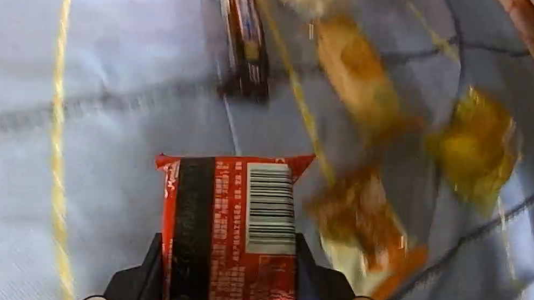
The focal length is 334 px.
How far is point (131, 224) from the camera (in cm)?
18.9
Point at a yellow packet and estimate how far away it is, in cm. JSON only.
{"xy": [476, 145], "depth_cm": 17.9}
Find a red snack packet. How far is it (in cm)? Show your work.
Pixel: (233, 242)
Edges: (164, 254), (296, 256)
Size in the image = sqrt((296 - 164)^2 + (256 - 254)^2) = 132 px
Actual size: about 4.2 cm
Depth = focal length * actual size / size in the image = 334 * 4.2 / 132 = 10.6 cm
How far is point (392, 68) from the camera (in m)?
0.251
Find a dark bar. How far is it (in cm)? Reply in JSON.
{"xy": [247, 43], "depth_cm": 22.8}
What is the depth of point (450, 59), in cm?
27.1
